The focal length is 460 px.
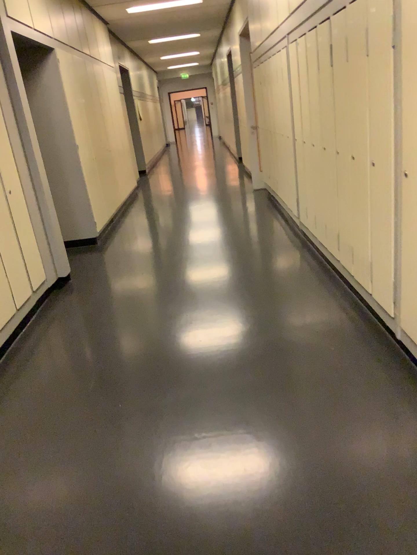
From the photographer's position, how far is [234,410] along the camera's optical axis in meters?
2.20

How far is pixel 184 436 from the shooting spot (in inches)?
81.4

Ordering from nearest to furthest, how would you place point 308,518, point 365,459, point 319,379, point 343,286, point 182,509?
point 308,518 < point 182,509 < point 365,459 < point 319,379 < point 343,286

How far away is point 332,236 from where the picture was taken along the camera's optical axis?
3430 millimetres

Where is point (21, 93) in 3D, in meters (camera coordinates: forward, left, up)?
(3.73, 1.51, 1.45)

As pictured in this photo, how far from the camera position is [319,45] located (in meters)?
3.10

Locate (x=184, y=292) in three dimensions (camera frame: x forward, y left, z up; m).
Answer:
(3.67, 0.18, -0.17)

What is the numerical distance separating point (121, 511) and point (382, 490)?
0.95 m

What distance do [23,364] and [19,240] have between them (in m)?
1.05

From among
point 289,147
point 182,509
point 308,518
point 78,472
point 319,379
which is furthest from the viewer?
point 289,147

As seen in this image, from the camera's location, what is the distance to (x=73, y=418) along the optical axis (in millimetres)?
2295

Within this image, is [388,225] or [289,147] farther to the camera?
[289,147]

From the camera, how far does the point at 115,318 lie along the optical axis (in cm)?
337

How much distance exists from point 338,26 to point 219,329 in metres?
1.96

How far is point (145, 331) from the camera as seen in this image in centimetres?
311

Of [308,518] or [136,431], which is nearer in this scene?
[308,518]

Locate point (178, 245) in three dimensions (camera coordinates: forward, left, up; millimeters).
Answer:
(4953, 316, 285)

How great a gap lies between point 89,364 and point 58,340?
0.46m

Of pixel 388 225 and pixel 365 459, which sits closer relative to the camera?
pixel 365 459

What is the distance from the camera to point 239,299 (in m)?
3.42

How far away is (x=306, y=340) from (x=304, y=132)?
75.9 inches

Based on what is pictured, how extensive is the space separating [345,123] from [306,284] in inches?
49.8

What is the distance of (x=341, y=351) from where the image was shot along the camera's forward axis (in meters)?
2.57
